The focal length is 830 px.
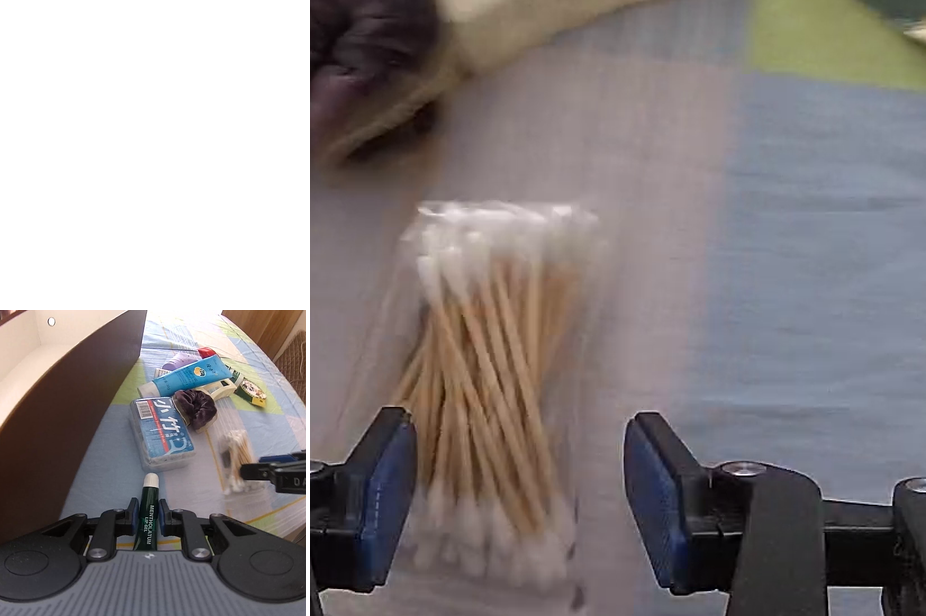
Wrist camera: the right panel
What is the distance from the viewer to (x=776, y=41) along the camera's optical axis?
21.6 centimetres

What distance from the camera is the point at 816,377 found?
184 millimetres

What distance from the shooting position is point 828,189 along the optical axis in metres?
0.200

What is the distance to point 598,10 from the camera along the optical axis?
217 mm

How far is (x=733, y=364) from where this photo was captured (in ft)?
0.613

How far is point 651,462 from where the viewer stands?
0.113 meters

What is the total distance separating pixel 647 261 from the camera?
197mm

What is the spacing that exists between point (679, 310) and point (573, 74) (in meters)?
0.072

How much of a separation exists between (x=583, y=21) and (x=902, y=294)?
0.364 feet

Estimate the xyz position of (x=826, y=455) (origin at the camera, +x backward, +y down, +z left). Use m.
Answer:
(-0.178, 0.032, -0.046)

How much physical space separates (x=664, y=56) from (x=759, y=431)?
102 millimetres

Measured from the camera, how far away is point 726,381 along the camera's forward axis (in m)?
0.186

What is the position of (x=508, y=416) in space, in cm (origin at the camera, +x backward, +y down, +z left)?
(-14.6, 1.9, 1.9)

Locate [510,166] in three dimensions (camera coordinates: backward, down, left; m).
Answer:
(-0.210, -0.036, 0.027)

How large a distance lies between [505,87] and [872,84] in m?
0.098

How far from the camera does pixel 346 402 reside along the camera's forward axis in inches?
7.51

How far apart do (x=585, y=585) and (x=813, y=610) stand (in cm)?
9.9
